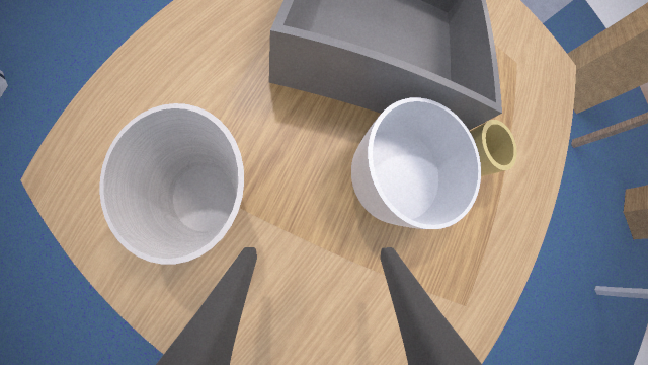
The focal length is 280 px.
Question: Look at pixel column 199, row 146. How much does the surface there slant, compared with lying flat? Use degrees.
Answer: 82 deg.

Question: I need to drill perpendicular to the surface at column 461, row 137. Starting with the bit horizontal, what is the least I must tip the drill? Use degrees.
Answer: 3 deg.

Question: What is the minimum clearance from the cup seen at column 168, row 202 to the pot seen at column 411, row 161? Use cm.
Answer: 8 centimeters.

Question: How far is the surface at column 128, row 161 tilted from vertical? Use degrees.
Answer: 8 deg.

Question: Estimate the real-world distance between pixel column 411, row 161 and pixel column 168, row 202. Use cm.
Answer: 22 centimeters.

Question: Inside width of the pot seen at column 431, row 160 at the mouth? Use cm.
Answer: 9 centimeters.

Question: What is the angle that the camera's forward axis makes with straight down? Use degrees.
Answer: 14 deg.

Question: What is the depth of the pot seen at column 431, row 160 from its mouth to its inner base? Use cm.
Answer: 5 centimeters.

